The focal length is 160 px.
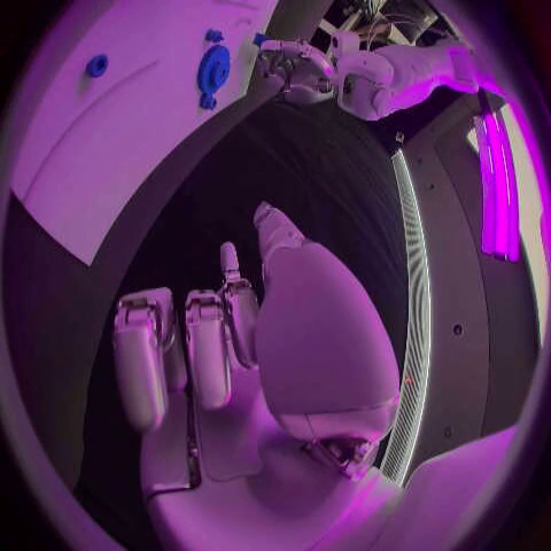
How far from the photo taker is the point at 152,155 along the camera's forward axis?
14.0 cm

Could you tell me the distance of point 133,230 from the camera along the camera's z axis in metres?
0.174

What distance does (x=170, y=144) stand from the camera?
6.39 inches

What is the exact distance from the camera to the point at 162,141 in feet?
0.472
